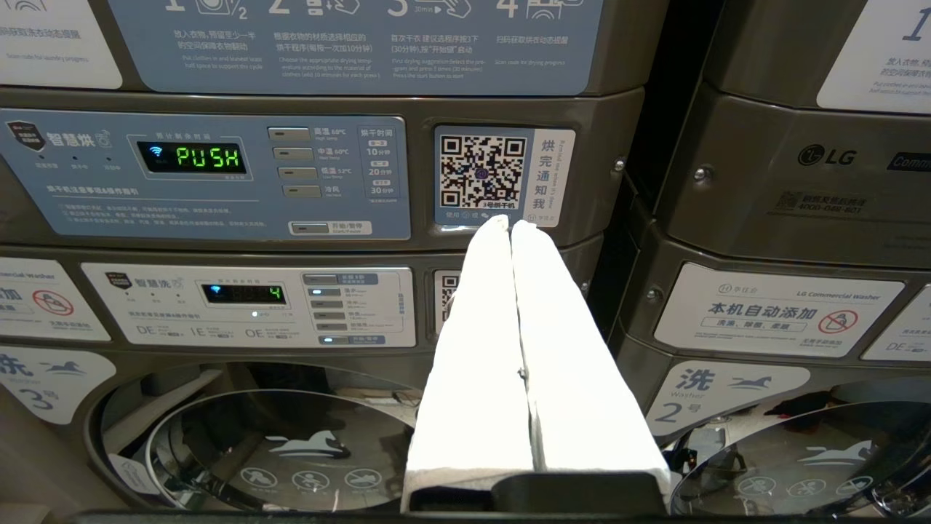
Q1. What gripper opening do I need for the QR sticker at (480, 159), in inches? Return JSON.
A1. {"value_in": 2.4}

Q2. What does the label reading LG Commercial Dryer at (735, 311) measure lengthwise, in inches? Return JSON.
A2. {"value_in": 7.7}

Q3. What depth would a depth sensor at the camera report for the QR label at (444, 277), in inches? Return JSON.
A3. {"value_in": 16.6}

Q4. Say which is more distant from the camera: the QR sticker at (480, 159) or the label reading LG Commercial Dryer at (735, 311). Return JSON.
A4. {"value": "label reading LG Commercial Dryer"}

